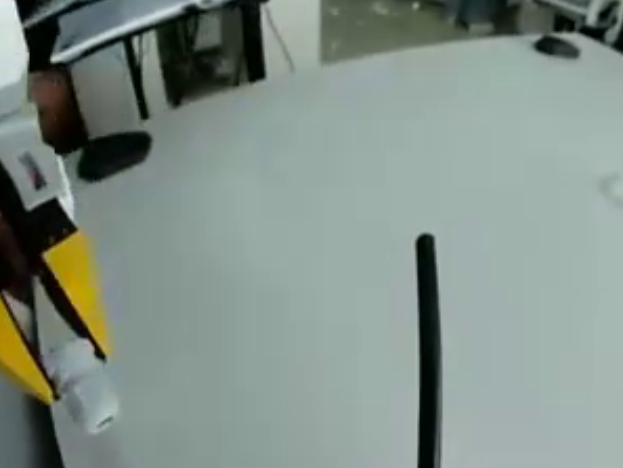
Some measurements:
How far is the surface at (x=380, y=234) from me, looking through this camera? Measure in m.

approx. 0.385 m

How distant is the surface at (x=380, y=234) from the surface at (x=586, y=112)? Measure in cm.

approx. 43.6 cm

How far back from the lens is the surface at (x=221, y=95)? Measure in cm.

approx. 61.9 cm

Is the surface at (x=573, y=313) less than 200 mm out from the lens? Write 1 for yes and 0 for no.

0

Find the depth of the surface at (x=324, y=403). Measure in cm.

approx. 27.2 cm

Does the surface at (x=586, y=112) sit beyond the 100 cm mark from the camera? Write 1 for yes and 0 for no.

0

